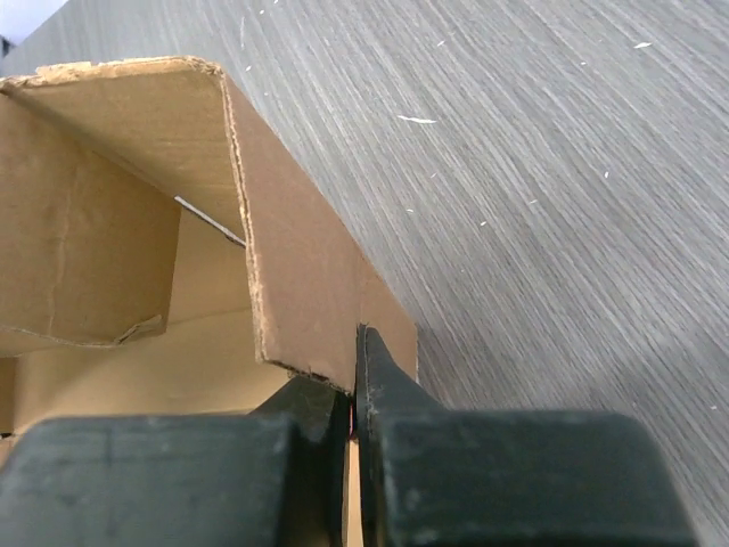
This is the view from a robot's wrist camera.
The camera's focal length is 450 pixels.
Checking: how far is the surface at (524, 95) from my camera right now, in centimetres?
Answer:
25 cm.
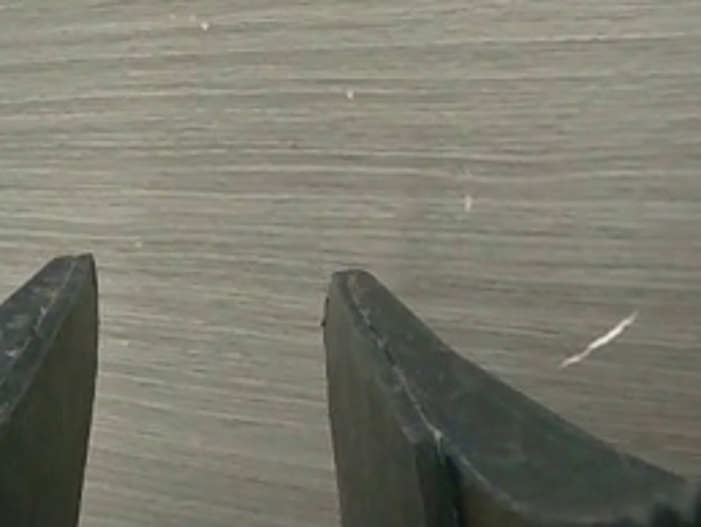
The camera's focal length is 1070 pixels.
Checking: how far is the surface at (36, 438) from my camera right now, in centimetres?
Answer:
10 cm.
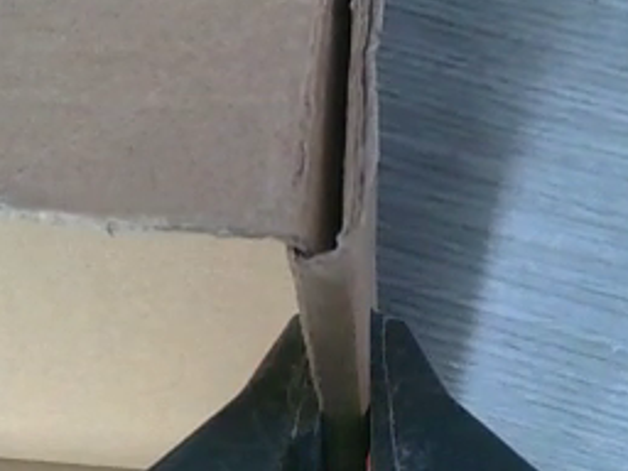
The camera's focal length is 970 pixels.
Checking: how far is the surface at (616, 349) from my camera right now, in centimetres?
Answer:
22 cm.
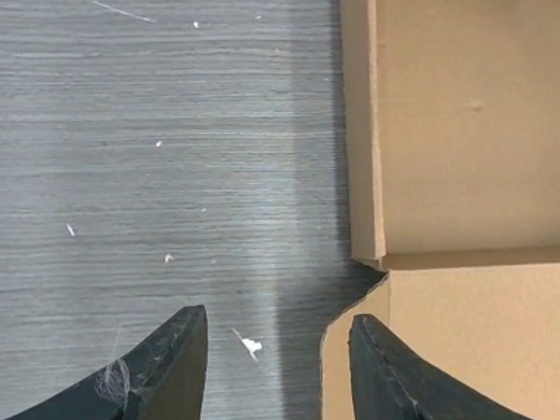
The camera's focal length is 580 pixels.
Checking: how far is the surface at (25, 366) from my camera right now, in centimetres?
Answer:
32 cm.
